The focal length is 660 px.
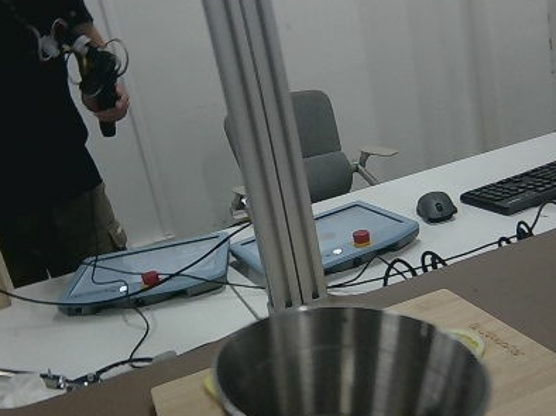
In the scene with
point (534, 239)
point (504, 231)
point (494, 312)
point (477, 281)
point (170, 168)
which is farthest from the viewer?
point (170, 168)

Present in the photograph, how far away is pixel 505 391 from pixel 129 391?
14.22 inches

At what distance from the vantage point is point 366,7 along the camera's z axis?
286.2 centimetres

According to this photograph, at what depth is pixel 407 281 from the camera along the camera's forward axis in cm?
77.5

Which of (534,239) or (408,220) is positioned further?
(408,220)

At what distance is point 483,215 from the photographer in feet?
4.048

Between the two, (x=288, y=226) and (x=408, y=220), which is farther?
(x=408, y=220)

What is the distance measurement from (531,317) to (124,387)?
41.6 centimetres

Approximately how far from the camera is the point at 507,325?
2.112 ft

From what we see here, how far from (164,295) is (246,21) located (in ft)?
1.982

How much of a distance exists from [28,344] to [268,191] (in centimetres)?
59.5

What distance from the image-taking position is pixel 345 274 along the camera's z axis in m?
1.073

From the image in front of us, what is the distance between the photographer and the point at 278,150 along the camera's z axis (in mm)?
663

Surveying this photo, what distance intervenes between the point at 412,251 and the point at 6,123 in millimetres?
945

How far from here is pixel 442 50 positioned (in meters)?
2.779

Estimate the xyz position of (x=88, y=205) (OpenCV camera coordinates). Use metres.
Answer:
(-0.464, -0.006, 1.615)

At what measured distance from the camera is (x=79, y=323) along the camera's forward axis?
1095 mm

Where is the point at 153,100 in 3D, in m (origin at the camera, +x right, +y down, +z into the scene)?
(-0.489, -0.420, 2.603)

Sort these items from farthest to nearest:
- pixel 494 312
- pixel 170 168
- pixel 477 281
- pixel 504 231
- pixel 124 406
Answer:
pixel 170 168 > pixel 504 231 > pixel 477 281 > pixel 494 312 > pixel 124 406

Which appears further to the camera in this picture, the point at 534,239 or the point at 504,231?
the point at 504,231

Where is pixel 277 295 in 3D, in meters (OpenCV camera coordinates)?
(-0.001, 0.094, 0.702)

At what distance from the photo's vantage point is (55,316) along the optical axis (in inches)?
44.89

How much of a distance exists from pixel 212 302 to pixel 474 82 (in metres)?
2.024
